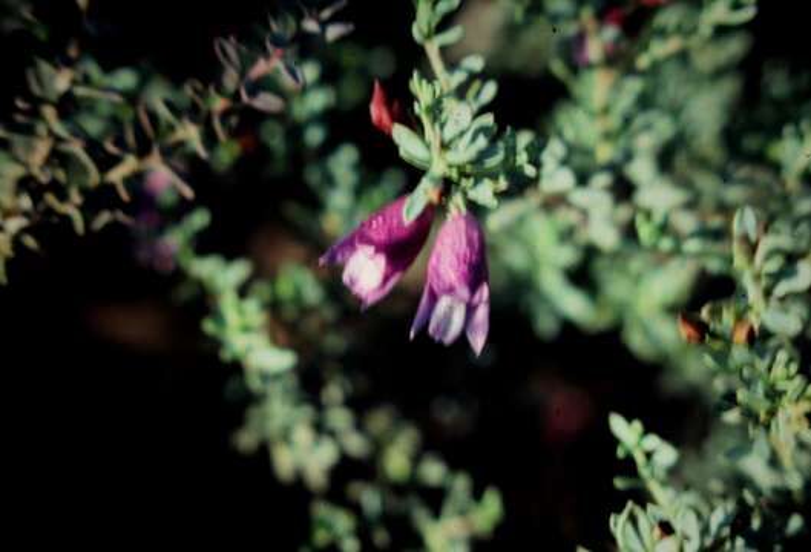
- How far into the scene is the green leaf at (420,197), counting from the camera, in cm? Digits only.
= 17.3
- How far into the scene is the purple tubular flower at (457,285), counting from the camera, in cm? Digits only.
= 18.8
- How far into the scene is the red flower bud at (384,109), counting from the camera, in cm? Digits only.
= 18.4
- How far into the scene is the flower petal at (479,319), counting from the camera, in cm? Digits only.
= 19.2
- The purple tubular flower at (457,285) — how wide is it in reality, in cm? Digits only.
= 1.1
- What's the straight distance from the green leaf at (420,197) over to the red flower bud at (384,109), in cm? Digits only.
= 2.0
